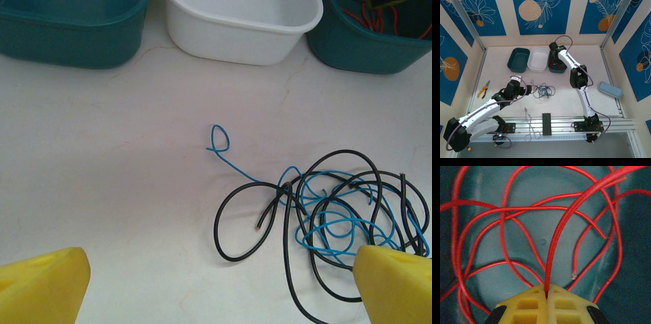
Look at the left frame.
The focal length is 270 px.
Input: how far away is the point at column 78, row 188 from the camera in this shot
Use meters. Leave out the unit.
Output: 0.21
Input: Please tell me the depth of the point at column 375, row 223 as seen from the camera. Use meters. Leave out the unit.
Output: 0.26
Input: What's the depth to the point at column 383, row 17? Use meters. Leave out the unit.
Output: 0.38
Input: Determine the additional camera distance of the point at column 305, row 86 over the point at column 242, row 295. Use meters. Leave out the unit.
Output: 0.10
Input: Compute the depth of the point at column 74, row 94 in camera coordinates. Use meters. Leave out the unit.
Output: 0.24
